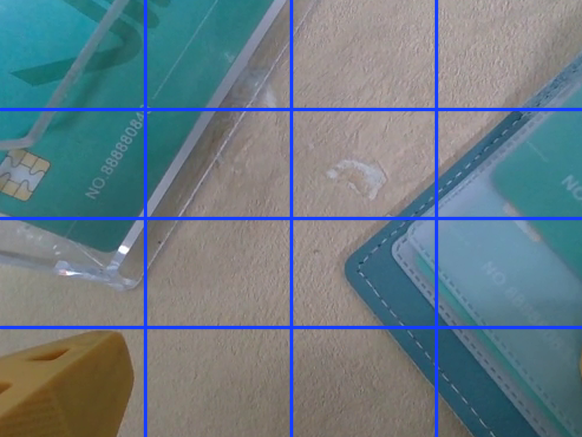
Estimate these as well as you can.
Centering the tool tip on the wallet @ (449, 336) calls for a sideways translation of 0.9 inches right.
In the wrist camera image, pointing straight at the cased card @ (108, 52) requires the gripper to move up.
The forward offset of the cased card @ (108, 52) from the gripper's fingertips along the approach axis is 1.6 inches.
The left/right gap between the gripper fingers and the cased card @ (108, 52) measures 2.3 inches left.
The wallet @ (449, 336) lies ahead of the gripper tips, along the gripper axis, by 0.4 inches.
